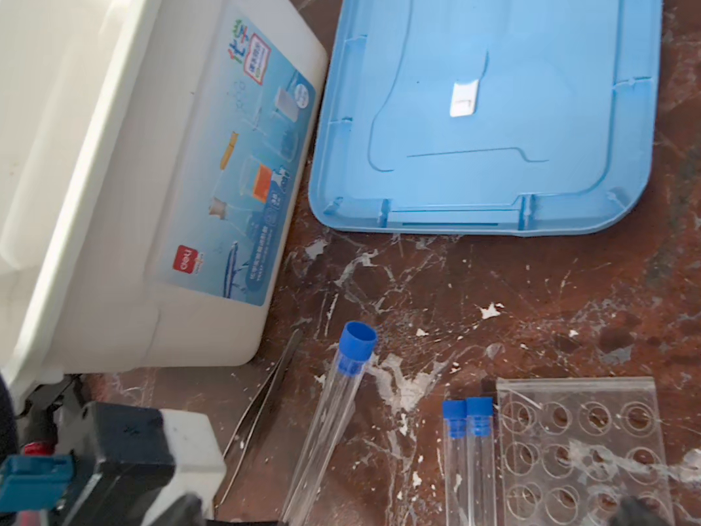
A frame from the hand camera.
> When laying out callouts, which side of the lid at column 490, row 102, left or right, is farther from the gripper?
right
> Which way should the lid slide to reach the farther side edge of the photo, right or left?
left
